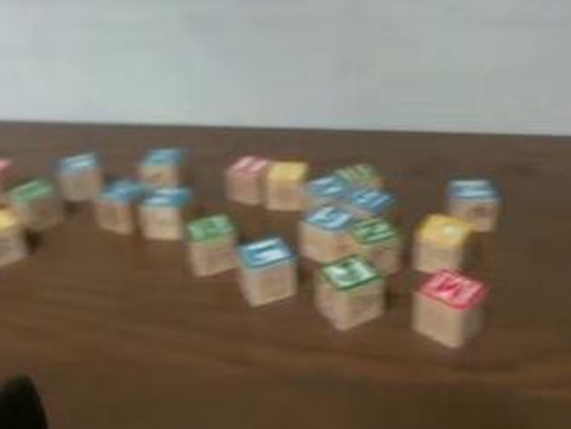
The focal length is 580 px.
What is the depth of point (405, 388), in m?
0.320
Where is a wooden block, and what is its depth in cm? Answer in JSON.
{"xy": [448, 299], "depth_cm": 33.7}
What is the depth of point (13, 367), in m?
0.341
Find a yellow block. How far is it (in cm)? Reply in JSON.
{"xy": [443, 229], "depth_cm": 40.1}
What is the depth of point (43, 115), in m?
0.677
